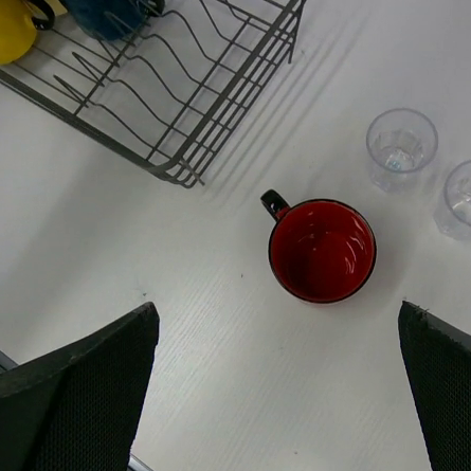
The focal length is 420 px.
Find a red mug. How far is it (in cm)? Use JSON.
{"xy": [322, 242], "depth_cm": 42.0}
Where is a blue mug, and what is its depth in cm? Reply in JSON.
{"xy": [108, 20], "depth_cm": 44.8}
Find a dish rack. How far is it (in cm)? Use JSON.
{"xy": [162, 94], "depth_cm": 48.0}
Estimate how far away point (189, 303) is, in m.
0.43
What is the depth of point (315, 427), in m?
0.39
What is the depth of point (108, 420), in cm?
10.5
